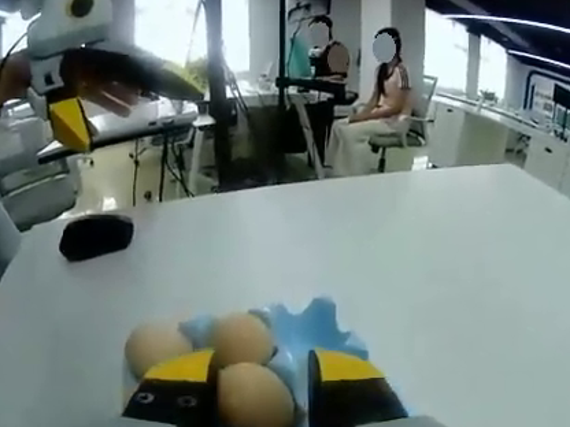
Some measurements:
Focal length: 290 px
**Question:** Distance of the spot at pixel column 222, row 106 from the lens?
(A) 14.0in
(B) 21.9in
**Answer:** (B)

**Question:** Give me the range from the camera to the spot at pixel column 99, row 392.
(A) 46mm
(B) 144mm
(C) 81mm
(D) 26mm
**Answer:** (B)

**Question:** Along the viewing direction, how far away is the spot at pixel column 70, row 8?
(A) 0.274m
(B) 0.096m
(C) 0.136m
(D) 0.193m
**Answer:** (C)

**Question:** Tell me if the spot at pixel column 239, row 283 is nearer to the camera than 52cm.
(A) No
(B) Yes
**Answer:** (B)

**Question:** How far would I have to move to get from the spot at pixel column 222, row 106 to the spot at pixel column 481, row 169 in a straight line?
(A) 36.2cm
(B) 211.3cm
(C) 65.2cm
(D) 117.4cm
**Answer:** (C)

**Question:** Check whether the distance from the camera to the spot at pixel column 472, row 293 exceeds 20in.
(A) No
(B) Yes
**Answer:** (A)

